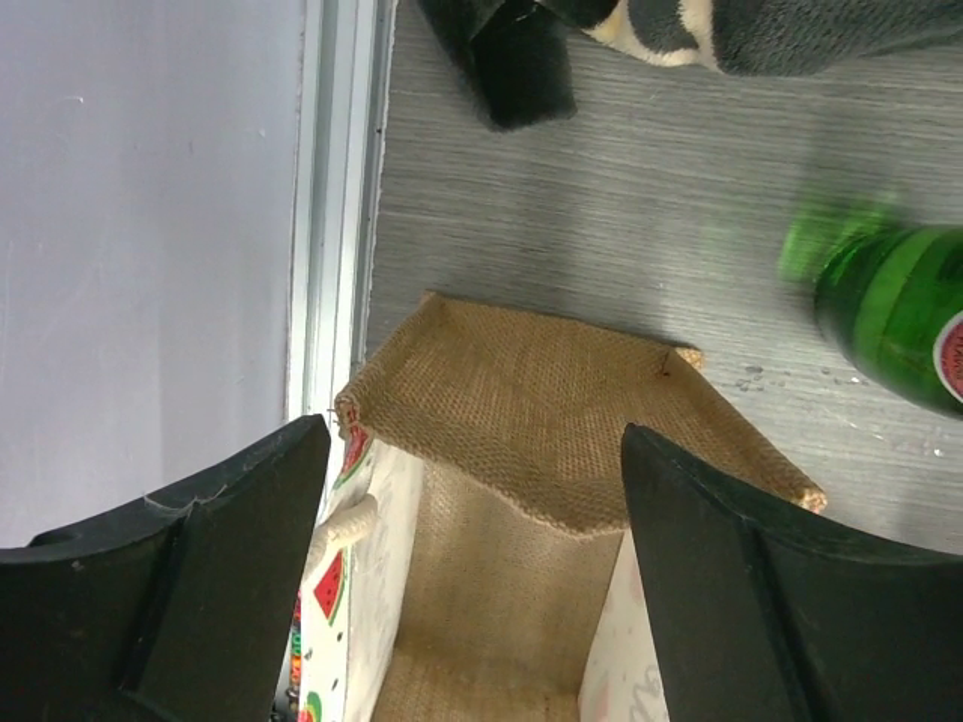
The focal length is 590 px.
Left or right: where is the green bottle located at column 888, row 277 relative to the jaws? Answer in JSON.
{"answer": "right"}
what's the side-to-side gap from the fingers to the canvas bag located at column 486, row 417
Give it in centimeters. Answer in JSON. Positive means right.
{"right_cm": 0.4}
What's the approach distance from the fingertips to the green bottle located at column 888, row 277? Give it in centimeters. Answer in JSON.
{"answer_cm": 8.5}
